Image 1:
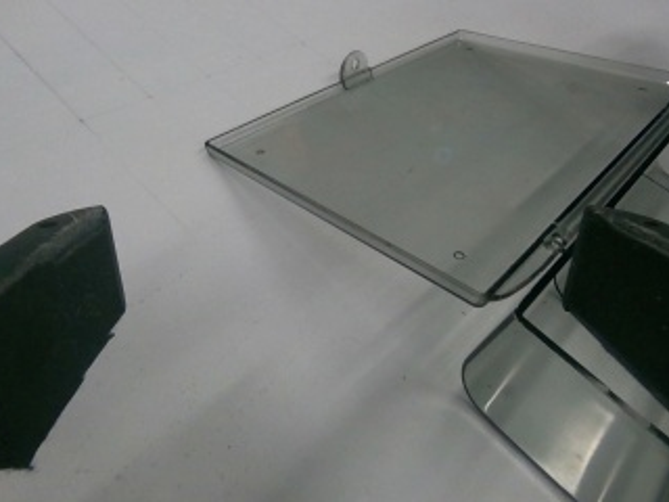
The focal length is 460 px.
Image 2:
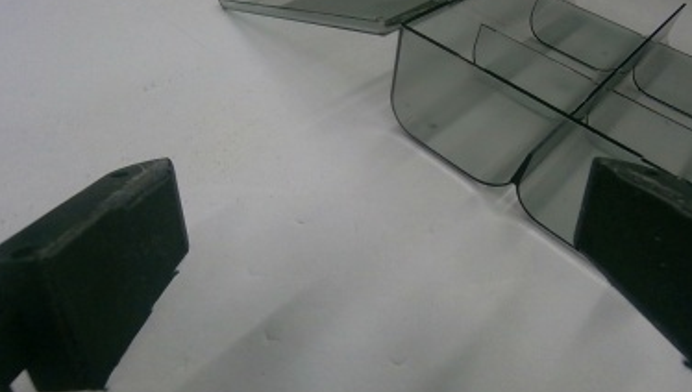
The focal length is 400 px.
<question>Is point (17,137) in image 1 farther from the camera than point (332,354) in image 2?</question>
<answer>Yes</answer>
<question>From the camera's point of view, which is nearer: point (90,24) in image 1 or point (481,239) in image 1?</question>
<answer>Point (481,239) in image 1</answer>
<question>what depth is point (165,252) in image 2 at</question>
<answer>Approximately 77 millimeters</answer>
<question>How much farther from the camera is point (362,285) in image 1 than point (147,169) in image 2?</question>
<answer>83 millimeters</answer>
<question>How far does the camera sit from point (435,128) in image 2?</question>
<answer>Approximately 162 millimeters</answer>
